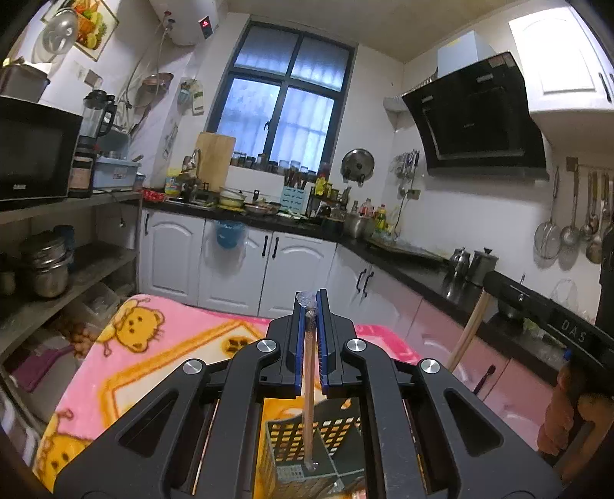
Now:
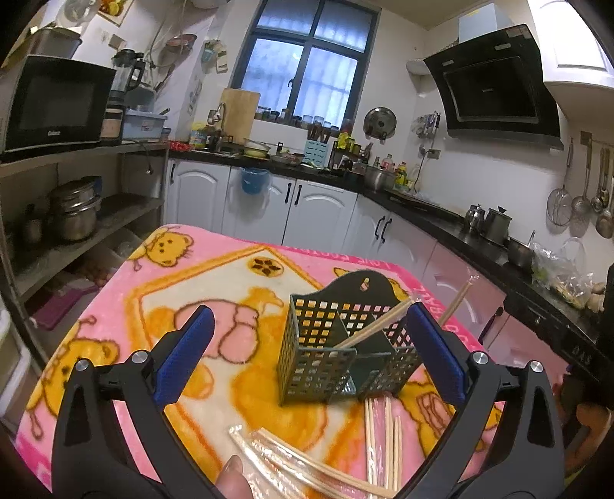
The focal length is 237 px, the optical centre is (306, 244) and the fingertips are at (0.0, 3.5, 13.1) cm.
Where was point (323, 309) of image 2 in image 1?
[301, 429]
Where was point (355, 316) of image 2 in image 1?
[336, 432]
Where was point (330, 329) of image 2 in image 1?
[311, 443]
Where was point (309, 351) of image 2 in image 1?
[289, 481]
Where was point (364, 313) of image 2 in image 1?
[346, 424]
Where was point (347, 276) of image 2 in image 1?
[326, 402]
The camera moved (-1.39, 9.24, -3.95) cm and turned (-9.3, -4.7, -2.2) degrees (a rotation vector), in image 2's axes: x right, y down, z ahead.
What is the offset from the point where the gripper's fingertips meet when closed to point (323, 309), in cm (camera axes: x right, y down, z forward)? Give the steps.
In image 1: (301, 429)
Lens distortion: too large to triangulate
Depth by eye ≈ 27.7 cm
Right of the camera ≈ 2.0 cm
Down from the camera ≈ 7.9 cm
From the fingertips = (right, down, depth) - fingertips = (2.0, 7.9, 27.7) - (0.0, 3.5, 13.1) = (2.0, 4.4, 14.6) cm
Between the fingers? no
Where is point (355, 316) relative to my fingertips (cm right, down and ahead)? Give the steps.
In image 1: (336, 432)
Lens distortion: too large to triangulate
Depth by eye ≈ 29.2 cm
Right of the camera ≈ 6.4 cm
Down from the camera ≈ 9.3 cm
From the fingertips = (right, down, depth) - fingertips = (6.4, 9.3, 29.2) - (0.0, 3.5, 13.1) = (6.4, 5.8, 16.1) cm
Between the fingers? no
